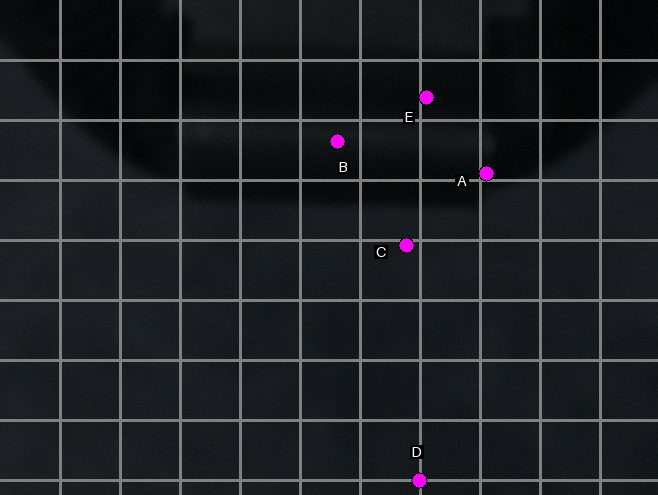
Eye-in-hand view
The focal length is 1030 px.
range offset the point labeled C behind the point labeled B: 24 mm.
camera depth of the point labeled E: 115 mm.
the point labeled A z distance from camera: 117 mm.
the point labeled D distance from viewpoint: 125 mm.
